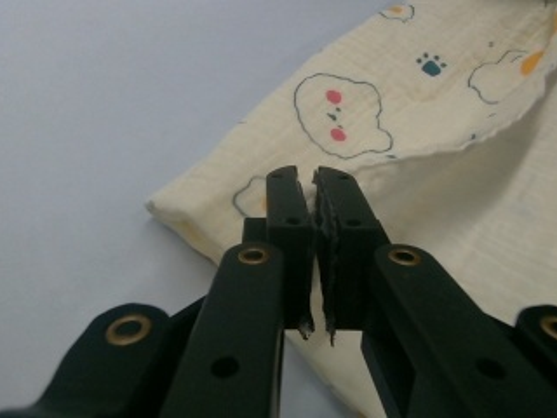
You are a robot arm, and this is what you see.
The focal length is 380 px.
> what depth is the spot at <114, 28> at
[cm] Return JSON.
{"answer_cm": 26.5}
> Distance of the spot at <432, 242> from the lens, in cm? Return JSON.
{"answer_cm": 16.5}
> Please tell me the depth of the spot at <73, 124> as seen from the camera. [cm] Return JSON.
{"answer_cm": 20.8}
